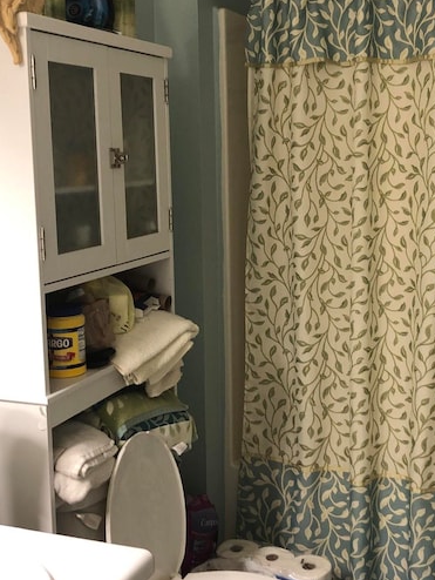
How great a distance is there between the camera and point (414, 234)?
2288mm

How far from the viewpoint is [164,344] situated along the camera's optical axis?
74.1 inches

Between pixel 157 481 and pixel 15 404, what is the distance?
47 centimetres

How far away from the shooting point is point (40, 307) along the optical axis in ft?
5.07

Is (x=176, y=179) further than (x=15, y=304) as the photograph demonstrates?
Yes

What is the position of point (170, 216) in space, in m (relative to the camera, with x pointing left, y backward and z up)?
(0.11, -2.03, 0.18)

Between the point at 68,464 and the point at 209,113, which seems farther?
the point at 209,113

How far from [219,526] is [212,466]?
8.9 inches

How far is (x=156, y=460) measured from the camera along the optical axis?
192 centimetres

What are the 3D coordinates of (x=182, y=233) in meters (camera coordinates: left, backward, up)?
(0.10, -2.40, 0.16)

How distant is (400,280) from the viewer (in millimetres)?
2324

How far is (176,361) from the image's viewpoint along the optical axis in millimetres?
1937

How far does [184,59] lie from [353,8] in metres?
0.49

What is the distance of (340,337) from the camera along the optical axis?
242cm

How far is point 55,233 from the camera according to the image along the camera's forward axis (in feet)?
5.17

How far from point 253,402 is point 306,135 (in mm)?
839

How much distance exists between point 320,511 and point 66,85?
155 cm

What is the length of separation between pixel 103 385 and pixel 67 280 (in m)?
0.27

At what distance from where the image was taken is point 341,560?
2524 mm

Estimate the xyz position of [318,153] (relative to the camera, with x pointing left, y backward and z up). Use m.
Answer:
(-0.29, -2.36, 0.39)

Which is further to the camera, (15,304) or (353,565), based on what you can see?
(353,565)
